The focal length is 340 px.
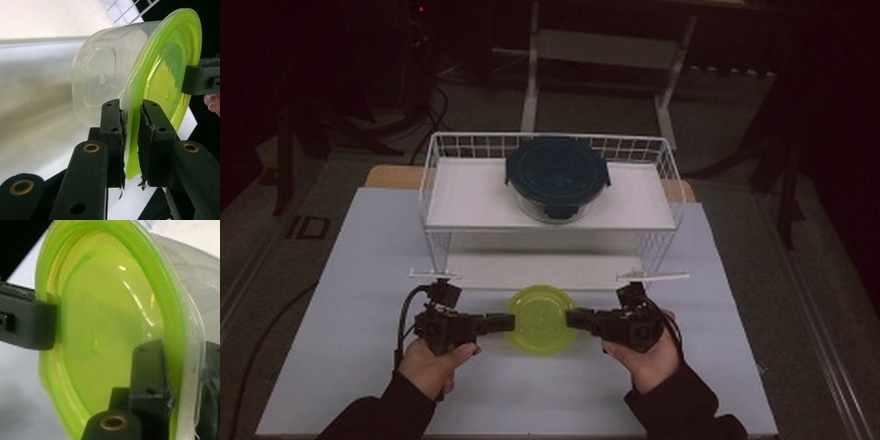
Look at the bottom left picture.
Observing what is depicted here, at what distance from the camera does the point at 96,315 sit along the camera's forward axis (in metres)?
0.152

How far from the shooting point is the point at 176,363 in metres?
0.097

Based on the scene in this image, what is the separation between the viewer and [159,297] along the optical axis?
10.1 centimetres

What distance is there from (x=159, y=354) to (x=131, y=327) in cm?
3.5

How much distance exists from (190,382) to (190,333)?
14 mm

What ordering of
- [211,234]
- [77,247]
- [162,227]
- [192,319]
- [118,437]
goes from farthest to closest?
[162,227] > [211,234] > [77,247] > [192,319] > [118,437]

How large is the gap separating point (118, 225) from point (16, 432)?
0.287m

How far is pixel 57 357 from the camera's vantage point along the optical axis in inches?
7.10

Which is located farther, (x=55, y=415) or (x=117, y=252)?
(x=55, y=415)

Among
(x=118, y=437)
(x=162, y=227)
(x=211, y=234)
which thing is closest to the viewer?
(x=118, y=437)

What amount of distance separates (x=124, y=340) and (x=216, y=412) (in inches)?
2.57

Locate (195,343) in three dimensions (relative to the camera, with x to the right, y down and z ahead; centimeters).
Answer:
(2.5, 0.4, 9.6)

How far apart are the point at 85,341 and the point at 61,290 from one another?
31 mm

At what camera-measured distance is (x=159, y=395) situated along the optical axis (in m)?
0.075

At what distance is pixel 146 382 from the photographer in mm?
81

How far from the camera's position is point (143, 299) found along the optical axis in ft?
0.397

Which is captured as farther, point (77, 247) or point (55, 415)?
point (55, 415)

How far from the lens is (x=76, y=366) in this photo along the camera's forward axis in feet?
0.559

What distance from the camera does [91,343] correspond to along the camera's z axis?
0.159m

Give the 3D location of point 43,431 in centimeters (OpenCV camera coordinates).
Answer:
(-6.3, 9.7, 32.7)

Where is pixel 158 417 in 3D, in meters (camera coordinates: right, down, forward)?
(0.011, 0.020, 0.074)
